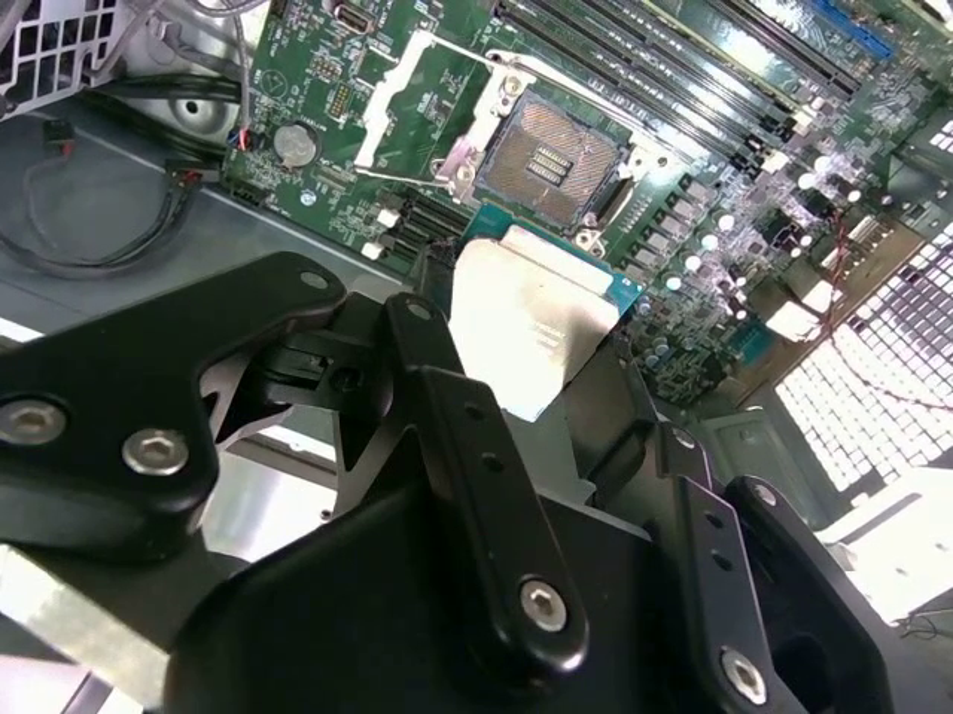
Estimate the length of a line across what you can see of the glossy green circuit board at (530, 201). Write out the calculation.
Real size: about 31.4 cm
Edge pixels: (258, 201), (880, 201)
Size in pixels = 880 - 258 = 622 px
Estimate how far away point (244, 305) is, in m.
0.092
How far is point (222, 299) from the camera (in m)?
0.091
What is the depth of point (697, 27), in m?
0.252
